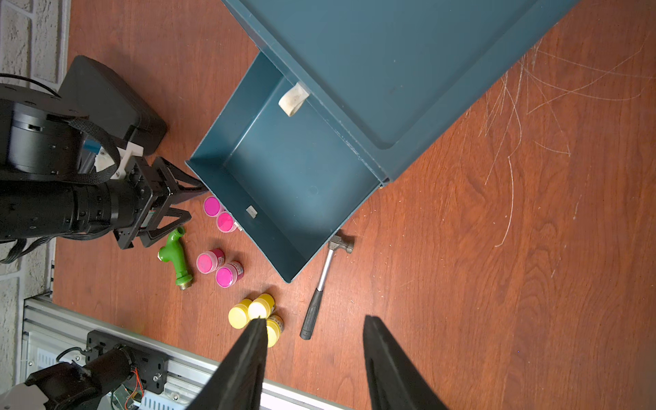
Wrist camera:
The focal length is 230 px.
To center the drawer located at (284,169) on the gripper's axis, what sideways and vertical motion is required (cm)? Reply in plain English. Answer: To center the drawer located at (284,169) on the tool axis, the gripper moves 5.0 centimeters to the left and 2.5 centimeters down.
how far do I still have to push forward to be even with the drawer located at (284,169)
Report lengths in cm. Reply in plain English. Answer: In the gripper's forward direction, the gap from the tips to the drawer located at (284,169) measures 25.9 centimeters.
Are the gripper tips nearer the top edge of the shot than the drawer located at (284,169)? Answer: No.
